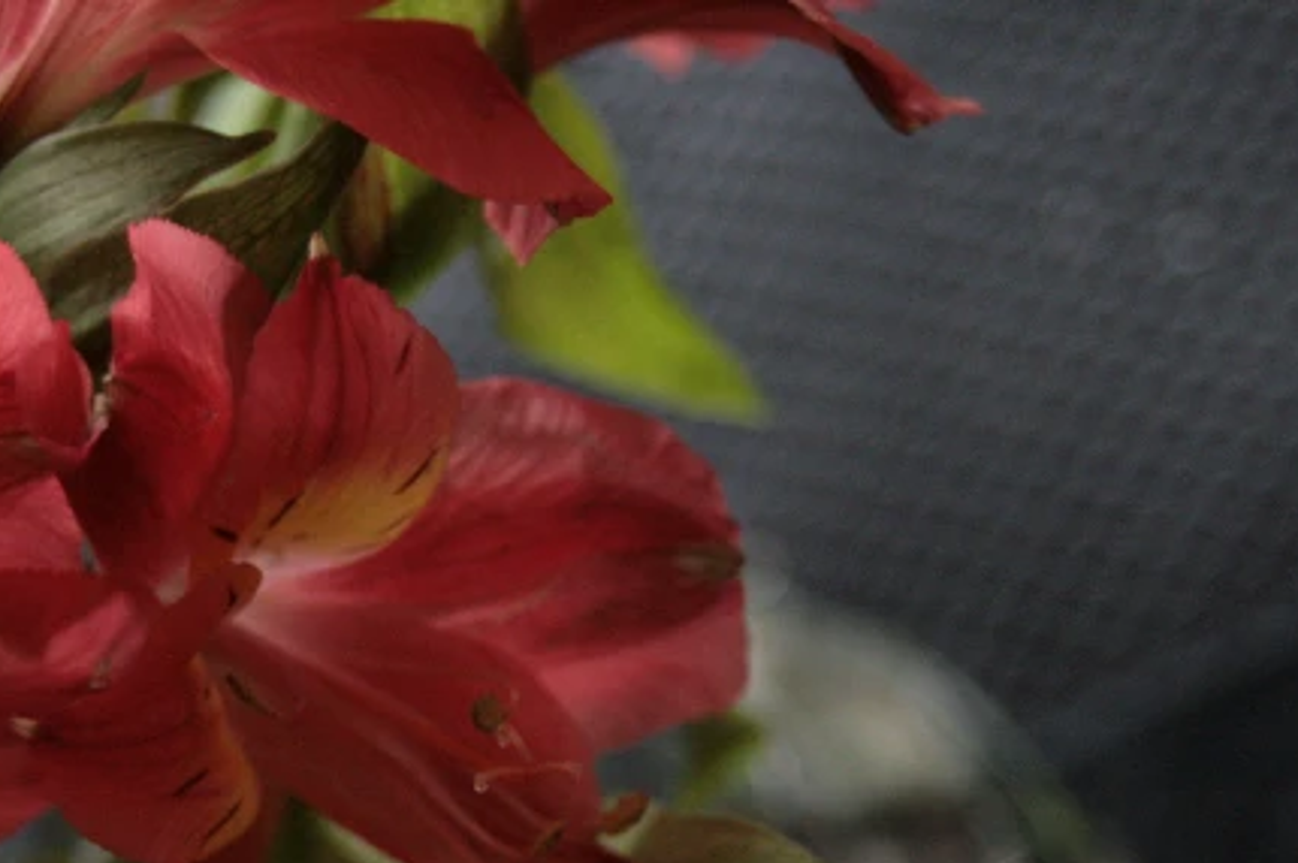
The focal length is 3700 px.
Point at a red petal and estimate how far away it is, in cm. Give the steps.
Pixel: (578, 562)
Endpoints: (445, 484), (741, 665)
Size in pixels = sqrt((741 - 445)^2 + (665 - 484)^2) = 347 px
True size: about 2.3 cm
Depth = focal length * true size / size in pixels = 3700 * 2.3 / 347 = 24.5 cm
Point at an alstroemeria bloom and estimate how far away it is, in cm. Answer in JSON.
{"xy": [309, 541], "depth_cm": 24.0}
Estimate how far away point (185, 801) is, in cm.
23.1
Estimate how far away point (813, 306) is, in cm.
50.5
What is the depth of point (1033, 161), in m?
0.495
